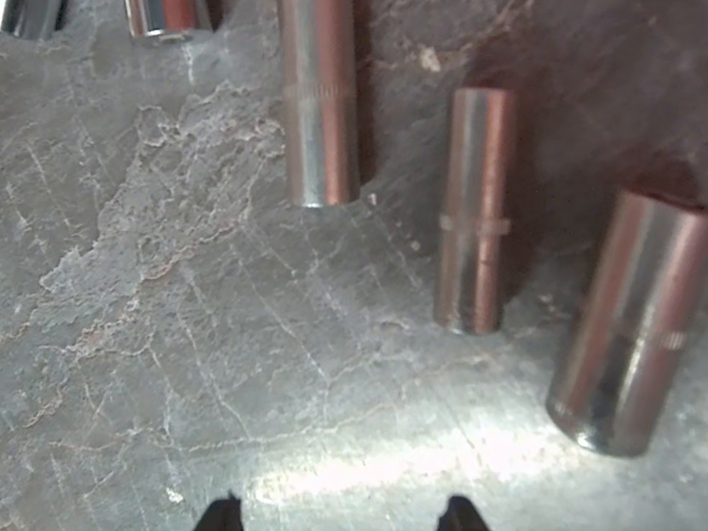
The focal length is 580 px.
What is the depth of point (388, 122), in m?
0.135
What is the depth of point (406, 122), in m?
0.133
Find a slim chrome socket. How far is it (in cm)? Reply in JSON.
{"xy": [474, 223], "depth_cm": 11.7}
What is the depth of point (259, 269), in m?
0.153
